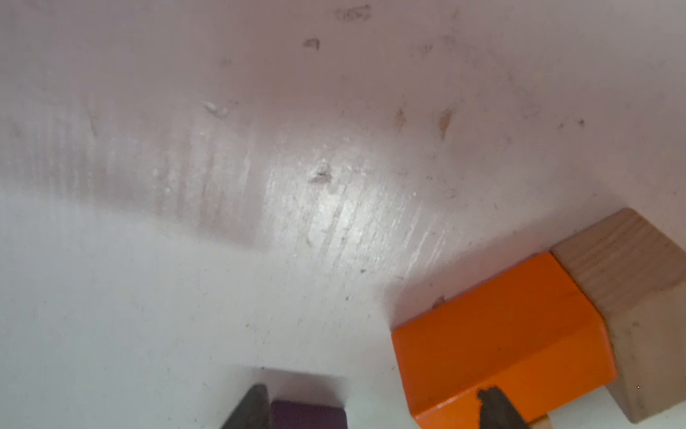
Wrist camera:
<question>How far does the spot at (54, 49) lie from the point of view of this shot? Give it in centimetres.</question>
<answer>Close to 8.7 centimetres.</answer>
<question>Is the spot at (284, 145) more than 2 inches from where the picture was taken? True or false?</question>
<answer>true</answer>
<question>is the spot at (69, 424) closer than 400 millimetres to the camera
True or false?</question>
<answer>true</answer>
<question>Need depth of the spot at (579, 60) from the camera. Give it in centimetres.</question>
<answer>9.9 centimetres or so.</answer>
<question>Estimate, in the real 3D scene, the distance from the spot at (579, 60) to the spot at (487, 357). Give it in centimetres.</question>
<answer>Approximately 8.0 centimetres.</answer>
